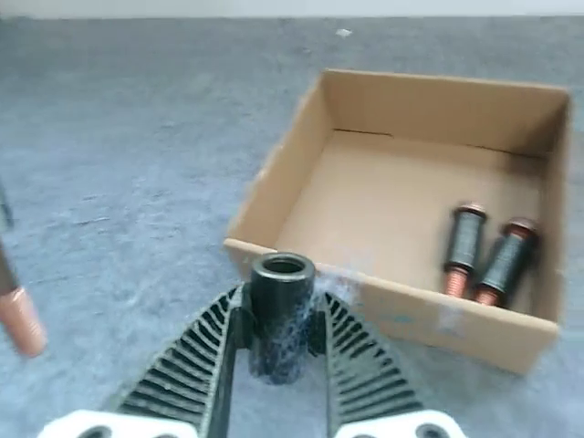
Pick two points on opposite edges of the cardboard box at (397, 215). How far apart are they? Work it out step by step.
Real size ≈ 15.6 cm
Edge pixels: (387, 334), (409, 75)
Size in the image = √((409 - 387)² + (334 - 75)²) = 260 px
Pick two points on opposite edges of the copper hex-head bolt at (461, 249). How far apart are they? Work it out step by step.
Real size ≈ 1.6 cm
Edge pixels: (448, 247), (479, 252)
Size in the image = √((479 - 448)² + (252 - 247)²) = 31 px
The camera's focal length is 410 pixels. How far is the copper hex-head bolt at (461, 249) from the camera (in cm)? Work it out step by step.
Depth = focal length × real size / size in the image = 410 × 1.6 / 31 = 21.2 cm
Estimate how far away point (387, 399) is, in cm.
8.3
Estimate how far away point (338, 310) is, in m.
0.112
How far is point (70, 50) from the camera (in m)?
0.502
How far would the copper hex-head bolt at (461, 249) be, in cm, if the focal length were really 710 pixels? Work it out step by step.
Depth = focal length × real size / size in the image = 710 × 1.6 / 31 = 36.6 cm
